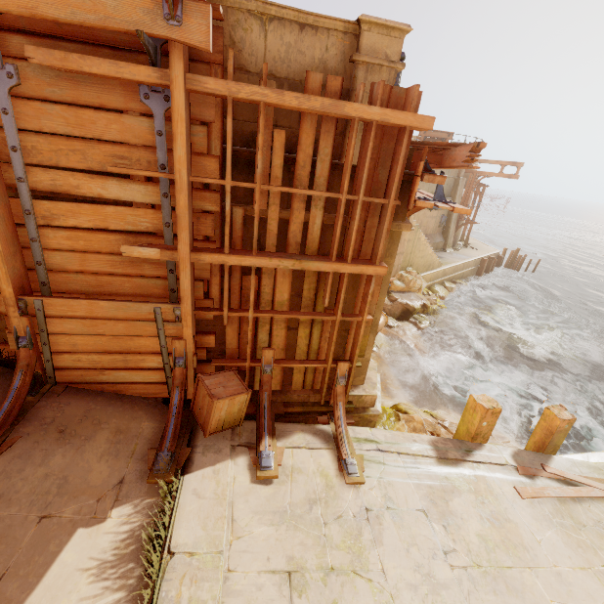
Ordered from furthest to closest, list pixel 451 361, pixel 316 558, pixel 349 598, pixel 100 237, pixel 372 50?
pixel 451 361 → pixel 100 237 → pixel 372 50 → pixel 316 558 → pixel 349 598

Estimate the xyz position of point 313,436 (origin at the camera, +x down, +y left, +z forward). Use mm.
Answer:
(2121, -178, 4923)

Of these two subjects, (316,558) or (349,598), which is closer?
(349,598)

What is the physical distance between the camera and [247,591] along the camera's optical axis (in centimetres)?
297

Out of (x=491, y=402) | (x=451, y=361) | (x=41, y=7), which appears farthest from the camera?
(x=451, y=361)

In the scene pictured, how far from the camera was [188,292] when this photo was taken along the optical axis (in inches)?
161

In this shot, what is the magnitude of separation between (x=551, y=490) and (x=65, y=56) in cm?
904

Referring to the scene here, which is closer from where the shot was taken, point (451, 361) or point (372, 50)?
point (372, 50)

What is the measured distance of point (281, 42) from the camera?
11.7ft

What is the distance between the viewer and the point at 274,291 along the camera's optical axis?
465 centimetres

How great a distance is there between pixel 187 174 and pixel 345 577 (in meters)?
4.70

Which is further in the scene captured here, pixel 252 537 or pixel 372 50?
pixel 372 50

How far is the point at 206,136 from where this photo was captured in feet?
12.0

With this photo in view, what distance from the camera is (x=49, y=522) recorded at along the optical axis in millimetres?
3063

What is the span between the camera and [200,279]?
14.3 ft

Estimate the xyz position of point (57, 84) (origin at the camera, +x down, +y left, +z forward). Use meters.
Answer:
(-2.25, 2.53, 3.27)

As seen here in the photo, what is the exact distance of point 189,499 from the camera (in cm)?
353

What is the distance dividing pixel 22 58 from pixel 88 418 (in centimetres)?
415

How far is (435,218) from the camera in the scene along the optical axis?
22275mm

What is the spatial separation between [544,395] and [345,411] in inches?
434

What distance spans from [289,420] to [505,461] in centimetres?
407

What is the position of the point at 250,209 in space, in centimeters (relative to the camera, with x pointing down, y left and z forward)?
(-121, 67, 410)

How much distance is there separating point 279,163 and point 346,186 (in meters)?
0.89
